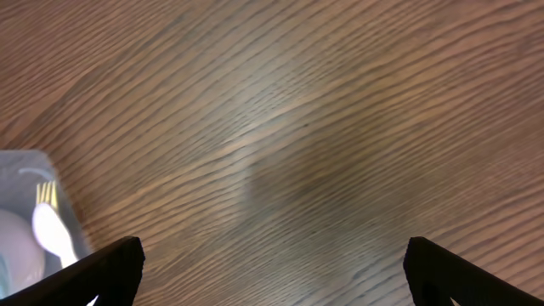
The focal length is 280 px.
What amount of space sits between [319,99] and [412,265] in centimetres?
17.5

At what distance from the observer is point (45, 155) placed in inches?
10.41

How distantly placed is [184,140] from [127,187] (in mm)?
72

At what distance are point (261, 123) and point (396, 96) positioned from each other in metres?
0.120

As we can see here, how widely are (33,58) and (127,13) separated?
0.334 feet

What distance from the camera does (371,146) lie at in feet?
0.800

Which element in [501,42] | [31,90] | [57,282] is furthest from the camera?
[31,90]

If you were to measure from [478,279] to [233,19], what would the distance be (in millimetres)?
246

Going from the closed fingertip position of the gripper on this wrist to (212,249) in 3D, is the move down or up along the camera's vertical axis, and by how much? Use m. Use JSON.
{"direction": "down", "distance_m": 0.058}

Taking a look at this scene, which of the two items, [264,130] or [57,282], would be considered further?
[264,130]

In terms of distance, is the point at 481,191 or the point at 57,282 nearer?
the point at 57,282

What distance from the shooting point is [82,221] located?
26.7cm

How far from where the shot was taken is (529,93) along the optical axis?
0.759ft

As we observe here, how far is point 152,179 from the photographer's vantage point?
260 mm

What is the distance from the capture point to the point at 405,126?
9.47 inches

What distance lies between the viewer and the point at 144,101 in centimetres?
25.4

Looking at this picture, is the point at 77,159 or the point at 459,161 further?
the point at 77,159

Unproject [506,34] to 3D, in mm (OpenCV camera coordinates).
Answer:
(198, -98, 229)

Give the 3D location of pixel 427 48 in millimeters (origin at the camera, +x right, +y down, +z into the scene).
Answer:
(135, -88, 234)

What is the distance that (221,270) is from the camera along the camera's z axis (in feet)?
0.860

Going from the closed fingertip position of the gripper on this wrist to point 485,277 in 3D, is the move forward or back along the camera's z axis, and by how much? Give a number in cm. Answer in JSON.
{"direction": "back", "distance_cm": 3.1}

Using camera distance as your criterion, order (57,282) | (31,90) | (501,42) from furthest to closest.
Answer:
(31,90)
(501,42)
(57,282)

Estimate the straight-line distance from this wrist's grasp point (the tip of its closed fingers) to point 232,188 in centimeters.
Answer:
16.4

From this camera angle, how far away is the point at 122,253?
0.084 metres

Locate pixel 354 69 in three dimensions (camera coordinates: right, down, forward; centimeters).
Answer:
(7.4, -7.2, 24.0)

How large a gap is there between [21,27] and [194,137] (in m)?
0.193

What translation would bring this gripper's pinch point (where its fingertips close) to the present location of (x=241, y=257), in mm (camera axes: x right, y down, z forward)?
(-26, 65, 165)
